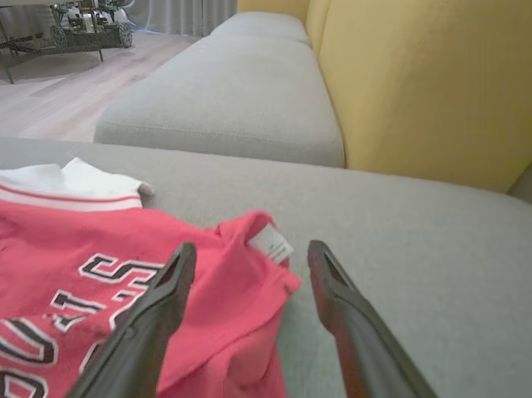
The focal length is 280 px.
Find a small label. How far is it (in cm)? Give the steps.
Position in the image: (270, 243)
Edge pixels: (258, 232), (287, 260)
Size in pixels = sqrt((287 - 258)**2 + (260 - 232)**2) = 40 px
Actual size ~ 3.3 cm
Distance from the camera = focal length * actual size / size in pixels = 280 * 3.3 / 40 = 23.1 cm
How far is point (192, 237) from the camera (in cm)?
23.2
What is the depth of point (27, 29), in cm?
246.3
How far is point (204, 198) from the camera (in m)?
0.33
